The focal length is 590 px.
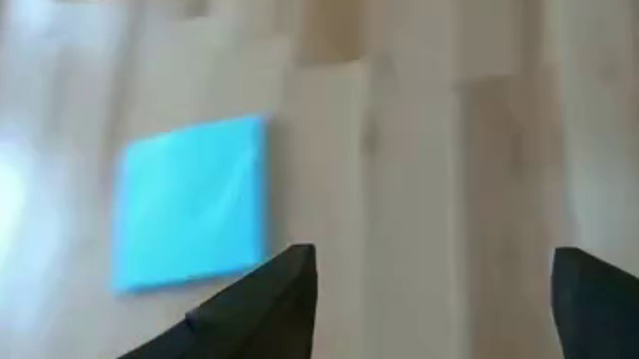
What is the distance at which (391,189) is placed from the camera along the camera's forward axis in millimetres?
256

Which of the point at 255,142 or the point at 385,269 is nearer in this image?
the point at 385,269

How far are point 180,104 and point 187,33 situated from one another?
0.04 metres

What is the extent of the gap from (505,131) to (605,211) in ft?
0.17

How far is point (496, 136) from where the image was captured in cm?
24.6

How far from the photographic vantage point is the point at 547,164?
234mm

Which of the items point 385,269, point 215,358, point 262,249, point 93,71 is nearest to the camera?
point 215,358

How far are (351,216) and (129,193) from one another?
113 millimetres

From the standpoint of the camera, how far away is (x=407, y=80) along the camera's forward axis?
0.27m

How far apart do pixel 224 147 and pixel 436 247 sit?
0.372ft

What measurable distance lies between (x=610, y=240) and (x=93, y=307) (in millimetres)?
233

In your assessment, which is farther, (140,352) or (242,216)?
(242,216)

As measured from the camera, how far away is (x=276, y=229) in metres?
0.27

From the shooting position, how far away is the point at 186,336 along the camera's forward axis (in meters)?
0.07

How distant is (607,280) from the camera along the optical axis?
0.278 ft

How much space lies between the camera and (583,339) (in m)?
0.09

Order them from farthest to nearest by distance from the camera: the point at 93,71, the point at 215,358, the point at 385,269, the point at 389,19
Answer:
1. the point at 93,71
2. the point at 389,19
3. the point at 385,269
4. the point at 215,358

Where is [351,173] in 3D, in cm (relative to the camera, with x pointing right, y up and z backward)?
(1.5, 0.3, -26.6)

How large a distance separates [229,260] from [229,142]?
5.8cm

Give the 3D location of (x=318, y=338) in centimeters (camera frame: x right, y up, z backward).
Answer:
(0.0, -6.5, -24.4)

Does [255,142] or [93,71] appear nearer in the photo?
[255,142]

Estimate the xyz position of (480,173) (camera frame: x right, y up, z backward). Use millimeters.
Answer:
(68, 3, -243)

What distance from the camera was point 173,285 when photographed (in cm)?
27.9
